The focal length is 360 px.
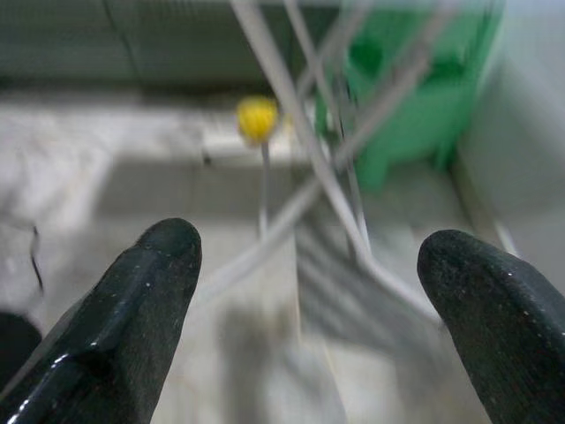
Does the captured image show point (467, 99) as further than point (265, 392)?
Yes

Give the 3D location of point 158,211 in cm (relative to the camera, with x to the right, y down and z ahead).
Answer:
(-34.5, -0.8, 96.5)

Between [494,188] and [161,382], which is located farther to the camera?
[494,188]

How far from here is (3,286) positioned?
82.8cm

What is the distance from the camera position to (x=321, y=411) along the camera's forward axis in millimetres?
700

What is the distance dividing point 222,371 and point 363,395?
0.289 meters

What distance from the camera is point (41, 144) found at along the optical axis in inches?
43.81

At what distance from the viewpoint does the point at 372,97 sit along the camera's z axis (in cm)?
51.3

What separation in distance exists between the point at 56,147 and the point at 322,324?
3.151 feet

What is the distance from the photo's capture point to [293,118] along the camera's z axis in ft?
1.584

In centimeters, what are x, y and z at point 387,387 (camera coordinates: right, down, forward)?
(20.7, 35.4, 73.8)

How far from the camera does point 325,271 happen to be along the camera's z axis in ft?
2.896

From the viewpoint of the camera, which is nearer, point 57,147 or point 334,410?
point 334,410

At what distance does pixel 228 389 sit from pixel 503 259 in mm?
740

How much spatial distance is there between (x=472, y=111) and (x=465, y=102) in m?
0.049

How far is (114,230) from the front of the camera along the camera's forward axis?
92.3cm

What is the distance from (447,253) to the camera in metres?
0.089
